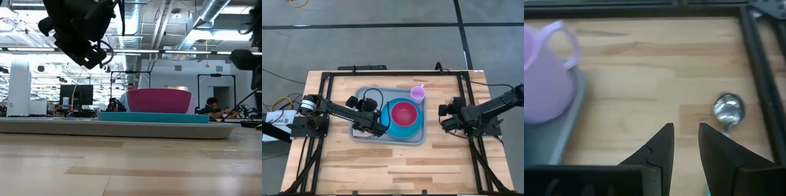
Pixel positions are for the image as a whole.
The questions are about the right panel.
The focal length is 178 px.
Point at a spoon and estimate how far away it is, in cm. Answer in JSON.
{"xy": [729, 109], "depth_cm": 22.5}
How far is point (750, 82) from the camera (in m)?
0.257
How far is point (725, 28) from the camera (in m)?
0.314
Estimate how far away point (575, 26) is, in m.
0.326
